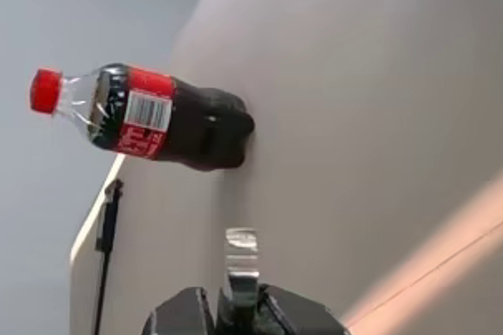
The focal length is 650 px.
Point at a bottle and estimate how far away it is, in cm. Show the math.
Position in the image: (128, 110)
Edge pixels: (31, 86), (245, 139)
Size in the image = √((245 - 31)² + (139 - 86)²) = 220 px
Real size ≈ 14.5 cm
Depth = focal length × real size / size in the image = 650 × 14.5 / 220 = 42.8 cm
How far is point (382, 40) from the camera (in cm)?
31.7
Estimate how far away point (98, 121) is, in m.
0.420
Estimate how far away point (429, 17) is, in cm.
28.7
